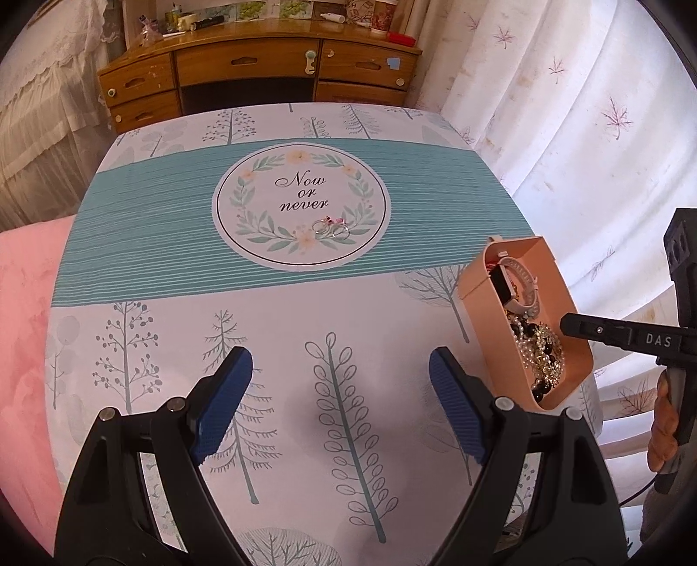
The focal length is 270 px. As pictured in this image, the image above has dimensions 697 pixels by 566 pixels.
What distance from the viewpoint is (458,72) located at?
526 millimetres

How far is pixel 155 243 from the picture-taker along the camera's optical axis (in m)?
0.231

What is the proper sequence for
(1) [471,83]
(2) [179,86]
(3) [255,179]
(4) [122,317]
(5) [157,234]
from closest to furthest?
1. (4) [122,317]
2. (5) [157,234]
3. (3) [255,179]
4. (1) [471,83]
5. (2) [179,86]

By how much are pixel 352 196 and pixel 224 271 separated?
0.538ft

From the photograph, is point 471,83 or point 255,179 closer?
point 255,179

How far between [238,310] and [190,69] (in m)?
0.918

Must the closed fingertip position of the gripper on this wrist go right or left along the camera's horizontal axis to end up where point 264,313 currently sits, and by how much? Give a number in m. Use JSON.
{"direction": "left", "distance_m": 0.064}

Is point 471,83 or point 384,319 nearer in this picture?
point 384,319

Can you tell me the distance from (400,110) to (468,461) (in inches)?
22.14

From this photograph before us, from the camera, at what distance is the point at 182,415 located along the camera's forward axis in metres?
0.065

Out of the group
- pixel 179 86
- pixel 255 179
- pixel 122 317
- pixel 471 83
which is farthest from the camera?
pixel 179 86

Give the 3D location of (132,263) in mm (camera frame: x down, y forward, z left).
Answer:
(-11, 216, 218)

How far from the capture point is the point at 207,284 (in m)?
0.221

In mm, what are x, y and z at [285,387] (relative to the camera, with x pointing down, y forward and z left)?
(88, 190, 43)

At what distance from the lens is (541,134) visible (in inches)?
14.44

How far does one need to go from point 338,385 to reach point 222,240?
6.82 inches

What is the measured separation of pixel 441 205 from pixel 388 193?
7.3 centimetres

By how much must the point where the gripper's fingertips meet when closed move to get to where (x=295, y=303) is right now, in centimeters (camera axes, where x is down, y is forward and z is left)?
(-0.9, 9.5, 3.9)

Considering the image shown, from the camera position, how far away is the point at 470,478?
6.44 inches

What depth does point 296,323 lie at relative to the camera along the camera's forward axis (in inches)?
8.55

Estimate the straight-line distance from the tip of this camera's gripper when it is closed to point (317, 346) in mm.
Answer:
86

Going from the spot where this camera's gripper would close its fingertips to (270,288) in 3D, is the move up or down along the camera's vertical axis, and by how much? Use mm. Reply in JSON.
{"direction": "up", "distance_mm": 22}

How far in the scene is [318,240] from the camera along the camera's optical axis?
26.2 cm

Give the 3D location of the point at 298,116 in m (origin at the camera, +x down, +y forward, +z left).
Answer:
(-0.256, 0.380, 0.070)

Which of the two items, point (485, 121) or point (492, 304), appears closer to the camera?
point (492, 304)

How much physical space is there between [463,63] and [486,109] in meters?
0.155

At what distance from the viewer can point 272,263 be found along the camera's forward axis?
0.241m
